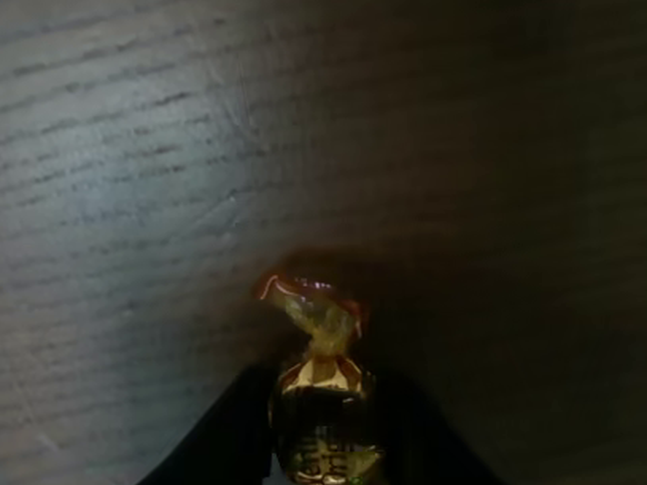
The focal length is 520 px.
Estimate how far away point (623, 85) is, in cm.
9.4
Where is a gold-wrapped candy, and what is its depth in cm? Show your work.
Pixel: (321, 403)
Opposite edges: (277, 384), (368, 372)
Size in pixels = sqrt((368 - 277)^2 + (384 - 372)^2) = 92 px
True size: about 1.5 cm
Depth = focal length * true size / size in pixels = 520 * 1.5 / 92 = 8.5 cm
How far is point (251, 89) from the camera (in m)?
0.09
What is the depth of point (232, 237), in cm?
9.5
